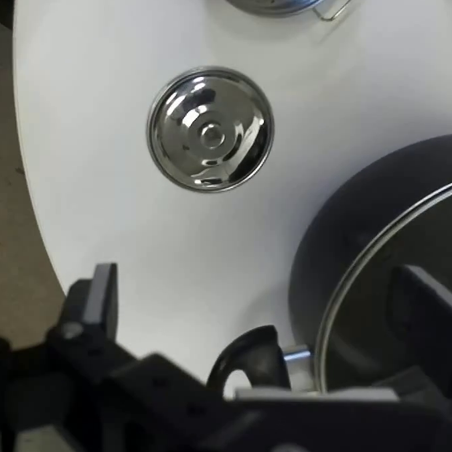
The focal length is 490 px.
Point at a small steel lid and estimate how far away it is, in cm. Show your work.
Pixel: (209, 116)
Endpoints: (147, 129), (272, 129)
Apparent size = 272 - 147 = 125 px
Physical size: about 9.4 cm
Depth = focal length * physical size / apparent size = 490 * 9.4 / 125 = 36.8 cm
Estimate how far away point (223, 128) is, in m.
0.367
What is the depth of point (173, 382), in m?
0.091
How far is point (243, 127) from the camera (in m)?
0.367
